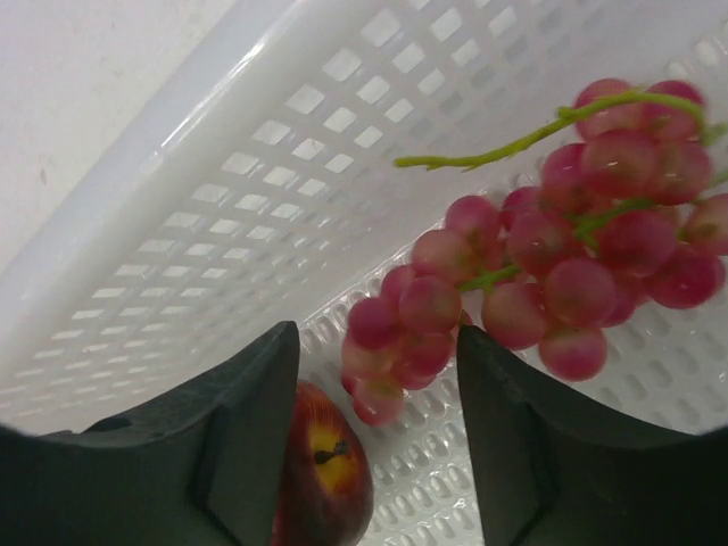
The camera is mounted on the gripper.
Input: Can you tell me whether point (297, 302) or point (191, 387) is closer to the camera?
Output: point (191, 387)
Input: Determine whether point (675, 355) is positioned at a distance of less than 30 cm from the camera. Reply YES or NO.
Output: YES.
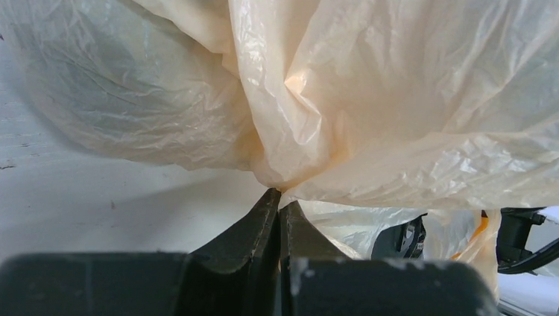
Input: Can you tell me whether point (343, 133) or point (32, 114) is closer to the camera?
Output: point (32, 114)
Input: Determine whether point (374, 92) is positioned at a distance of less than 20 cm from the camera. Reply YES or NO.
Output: YES.
